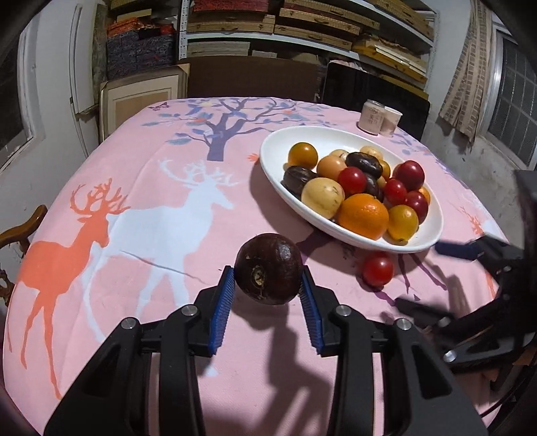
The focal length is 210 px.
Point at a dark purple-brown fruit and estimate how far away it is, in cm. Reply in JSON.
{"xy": [269, 261], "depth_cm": 10.5}
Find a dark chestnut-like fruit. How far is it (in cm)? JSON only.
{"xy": [362, 161], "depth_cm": 21.1}
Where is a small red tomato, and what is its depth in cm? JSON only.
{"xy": [377, 273], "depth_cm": 14.8}
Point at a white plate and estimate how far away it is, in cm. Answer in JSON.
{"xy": [325, 140], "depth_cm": 31.7}
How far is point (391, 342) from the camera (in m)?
0.060
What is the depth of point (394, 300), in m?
0.148
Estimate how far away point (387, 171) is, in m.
0.242
